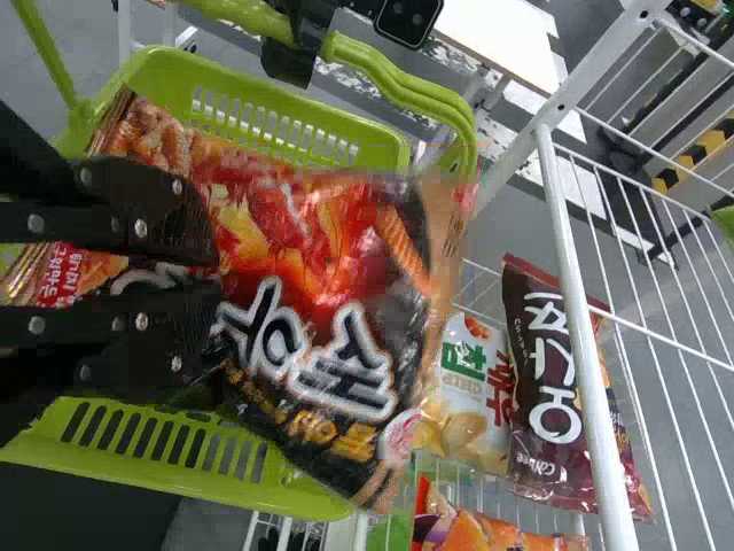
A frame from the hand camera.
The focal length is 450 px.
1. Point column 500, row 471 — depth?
It's 439mm away.
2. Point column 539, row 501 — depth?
It's 388mm away.
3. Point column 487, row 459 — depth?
It's 434mm away.
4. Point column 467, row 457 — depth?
It's 434mm away.
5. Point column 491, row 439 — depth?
It's 434mm away.
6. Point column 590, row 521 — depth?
It's 480mm away.
